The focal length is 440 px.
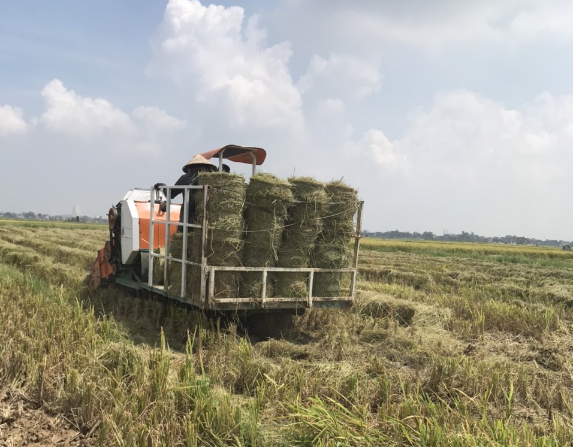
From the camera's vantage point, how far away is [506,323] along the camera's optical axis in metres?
7.62

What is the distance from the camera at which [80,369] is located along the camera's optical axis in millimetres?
4379

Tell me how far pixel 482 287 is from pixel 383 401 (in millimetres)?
10274

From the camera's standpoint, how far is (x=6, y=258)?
14.4m

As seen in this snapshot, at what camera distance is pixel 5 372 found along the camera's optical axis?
431cm

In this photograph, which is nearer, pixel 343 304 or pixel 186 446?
pixel 186 446

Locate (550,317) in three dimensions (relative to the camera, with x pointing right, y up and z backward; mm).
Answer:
(4629, -1655, -7684)

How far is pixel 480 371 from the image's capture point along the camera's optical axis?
16.0ft

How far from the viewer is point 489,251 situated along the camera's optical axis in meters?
34.6

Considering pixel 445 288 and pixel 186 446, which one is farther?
pixel 445 288

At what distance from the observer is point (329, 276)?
21.9 feet

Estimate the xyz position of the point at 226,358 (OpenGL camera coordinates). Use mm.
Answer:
(-723, -1616, -5262)

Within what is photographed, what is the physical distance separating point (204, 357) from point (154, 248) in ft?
9.17

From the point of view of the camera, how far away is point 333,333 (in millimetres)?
6477

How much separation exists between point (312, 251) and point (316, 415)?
3375 mm

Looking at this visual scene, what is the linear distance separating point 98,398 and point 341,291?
4.36m

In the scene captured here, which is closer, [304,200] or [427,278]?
[304,200]

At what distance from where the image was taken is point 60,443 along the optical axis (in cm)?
339

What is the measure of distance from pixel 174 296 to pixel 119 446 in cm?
322

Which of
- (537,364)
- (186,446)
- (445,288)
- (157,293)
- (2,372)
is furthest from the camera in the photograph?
(445,288)

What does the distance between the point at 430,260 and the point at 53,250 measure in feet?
60.1

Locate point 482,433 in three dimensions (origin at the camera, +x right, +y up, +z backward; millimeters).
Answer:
(1412, -1516, -3162)

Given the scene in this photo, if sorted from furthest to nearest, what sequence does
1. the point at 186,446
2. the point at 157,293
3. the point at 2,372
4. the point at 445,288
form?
1. the point at 445,288
2. the point at 157,293
3. the point at 2,372
4. the point at 186,446
